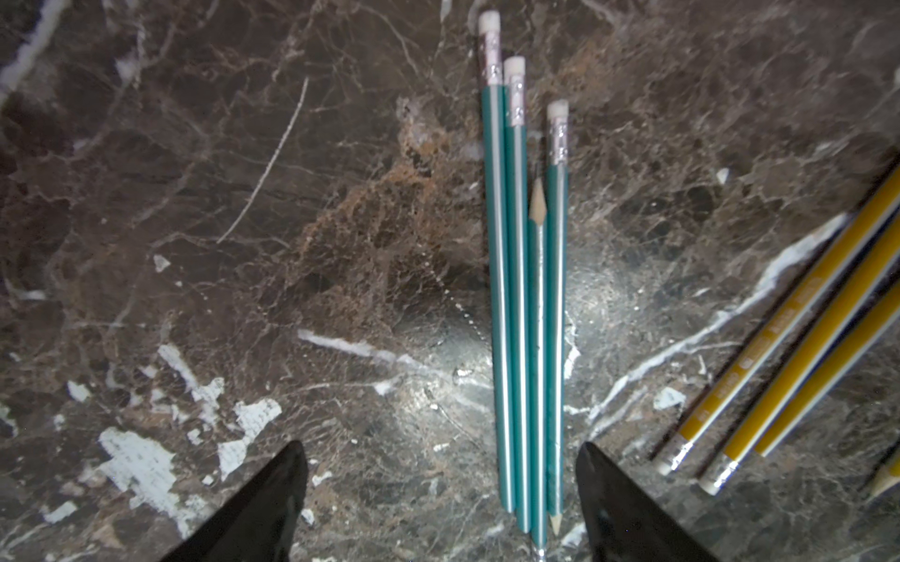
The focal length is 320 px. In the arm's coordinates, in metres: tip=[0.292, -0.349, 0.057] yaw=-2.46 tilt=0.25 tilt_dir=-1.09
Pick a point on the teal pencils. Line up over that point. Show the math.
Teal pencils: pixel (516, 316)
Where the gripper would land: (434, 379)
Gap right in the image ≈ 0.033 m
Gap up in the image ≈ 0.029 m
Image right, in the arm's axes = (cos(yaw), sin(yaw)) = (cos(-2.46), sin(-2.46)) = (-0.777, -0.630)
Image up, in the arm's axes = (-sin(yaw), cos(yaw)) = (0.630, -0.777)
Move = gap right · image right + gap up · image up = 0.033 · (-0.777, -0.630) + 0.029 · (0.630, -0.777) = (-0.007, -0.043) m
New position = tip + move = (0.292, -0.349) + (-0.007, -0.043) = (0.285, -0.392) m
Length of the move = √((-0.007)² + (-0.043)²) = 0.044 m
Lined up already (within 0.02 m)? 0.044 ≥ 0.02, so no
